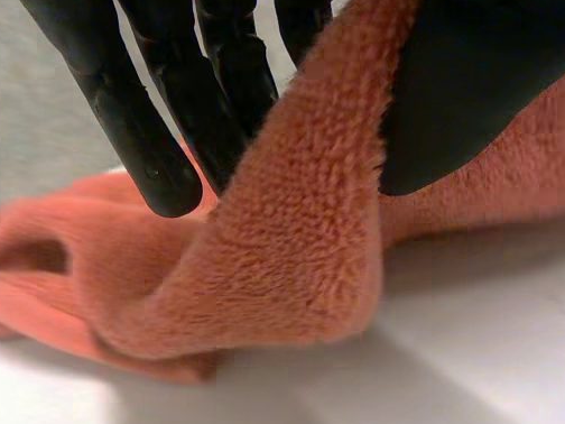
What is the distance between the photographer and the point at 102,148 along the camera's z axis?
1.957ft

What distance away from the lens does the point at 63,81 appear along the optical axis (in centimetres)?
55.7

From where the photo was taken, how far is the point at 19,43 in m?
0.526

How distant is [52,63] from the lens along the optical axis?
0.546 metres

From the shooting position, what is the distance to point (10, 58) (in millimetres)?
525
